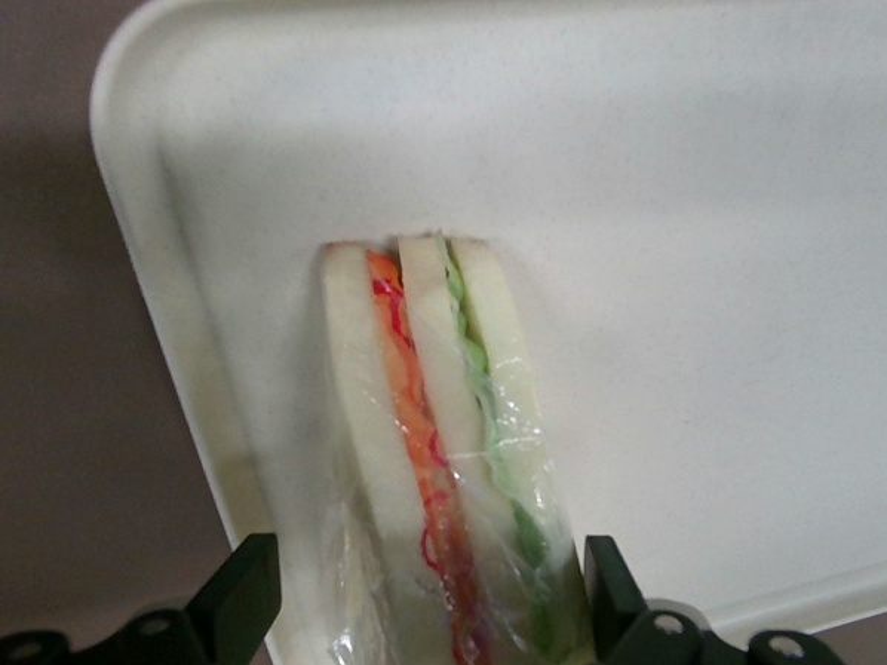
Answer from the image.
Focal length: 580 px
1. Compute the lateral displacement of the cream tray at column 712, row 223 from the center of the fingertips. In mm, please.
Right 88 millimeters
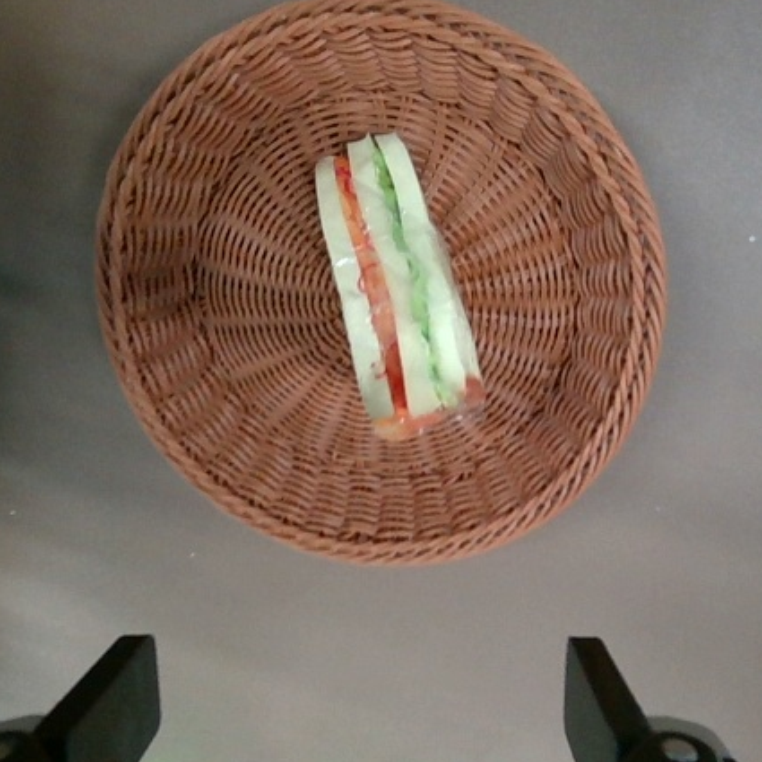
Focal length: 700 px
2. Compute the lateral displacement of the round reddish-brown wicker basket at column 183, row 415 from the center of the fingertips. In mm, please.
Left 124 millimeters
